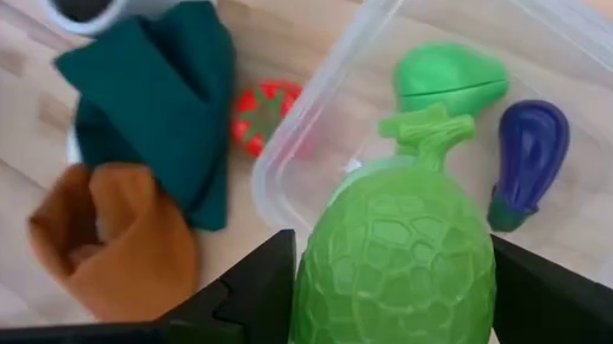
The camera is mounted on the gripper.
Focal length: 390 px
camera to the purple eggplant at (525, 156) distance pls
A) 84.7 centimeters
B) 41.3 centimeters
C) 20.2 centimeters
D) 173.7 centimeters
C
